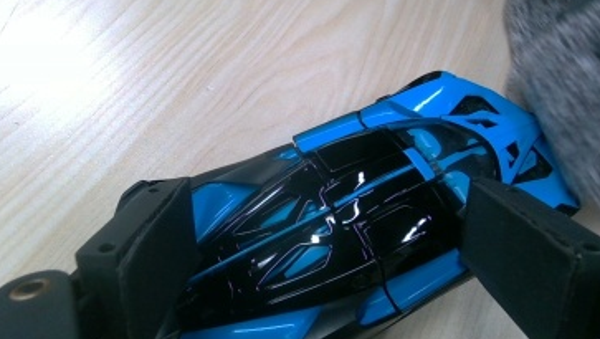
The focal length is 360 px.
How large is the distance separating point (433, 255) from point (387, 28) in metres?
0.130

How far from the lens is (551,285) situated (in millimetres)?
66

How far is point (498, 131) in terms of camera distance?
4.97 inches

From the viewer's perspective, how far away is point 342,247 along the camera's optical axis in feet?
0.325

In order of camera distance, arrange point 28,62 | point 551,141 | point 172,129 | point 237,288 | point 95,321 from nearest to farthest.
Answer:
point 95,321 < point 237,288 < point 551,141 < point 172,129 < point 28,62

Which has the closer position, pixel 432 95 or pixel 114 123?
pixel 432 95

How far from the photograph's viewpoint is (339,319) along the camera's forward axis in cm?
9.4

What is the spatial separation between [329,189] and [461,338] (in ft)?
0.213

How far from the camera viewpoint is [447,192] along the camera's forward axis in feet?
0.333

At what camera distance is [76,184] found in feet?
0.469

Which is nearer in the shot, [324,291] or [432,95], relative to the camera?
[324,291]

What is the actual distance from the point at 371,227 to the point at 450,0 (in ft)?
0.508

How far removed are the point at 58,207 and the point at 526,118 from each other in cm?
18.0

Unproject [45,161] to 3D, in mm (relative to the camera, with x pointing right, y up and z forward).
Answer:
(-107, 3, 148)

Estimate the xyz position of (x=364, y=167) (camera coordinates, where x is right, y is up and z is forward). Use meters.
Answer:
(0.020, 0.000, 0.111)

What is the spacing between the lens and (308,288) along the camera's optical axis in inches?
3.75

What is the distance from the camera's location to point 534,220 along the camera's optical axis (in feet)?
0.232

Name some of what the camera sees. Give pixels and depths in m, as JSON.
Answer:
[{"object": "car", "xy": [341, 219], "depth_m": 0.102}]
